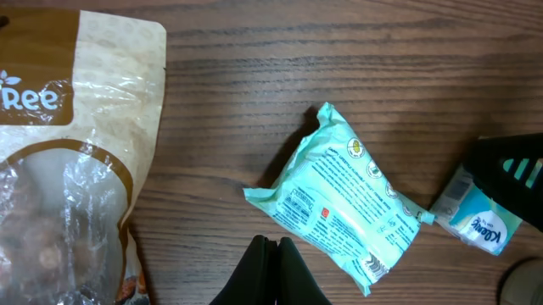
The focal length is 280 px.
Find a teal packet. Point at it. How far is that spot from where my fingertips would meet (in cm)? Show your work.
Where the fingertips would meet: pixel (269, 250), depth ≈ 9.5 cm
Teal packet: pixel (333, 200), depth ≈ 17.6 cm
Ahead = object depth - fingertip depth = 17.6 - 9.5 = 8.1 cm
Right of the fingertips ≈ 4.0 cm
Down from the fingertips ≈ -0.4 cm
Distance = √(ahead² + right² + down²) = √(8.1² + 4.0² + (-0.4)²) = 9.0 cm
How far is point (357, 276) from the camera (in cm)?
19.1
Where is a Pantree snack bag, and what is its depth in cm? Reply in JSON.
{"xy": [83, 58], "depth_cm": 14.4}
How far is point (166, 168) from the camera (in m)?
0.18
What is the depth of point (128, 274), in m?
0.16
